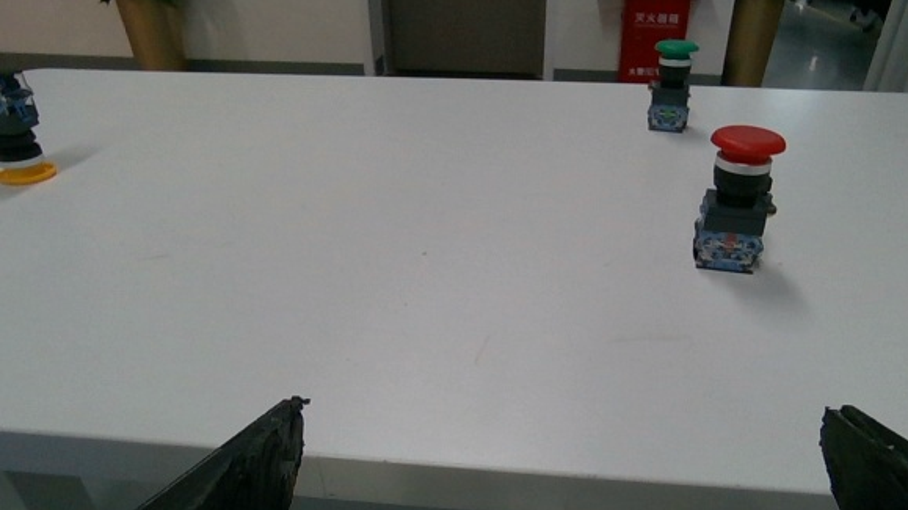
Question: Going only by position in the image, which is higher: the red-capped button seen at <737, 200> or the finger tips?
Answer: the red-capped button seen at <737, 200>

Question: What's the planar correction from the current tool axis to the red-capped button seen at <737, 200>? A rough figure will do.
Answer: right by 0.12 m / down by 0.06 m

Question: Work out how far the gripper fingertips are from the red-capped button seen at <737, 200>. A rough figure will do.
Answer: approx. 0.27 m

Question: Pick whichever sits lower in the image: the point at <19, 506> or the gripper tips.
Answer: the point at <19, 506>

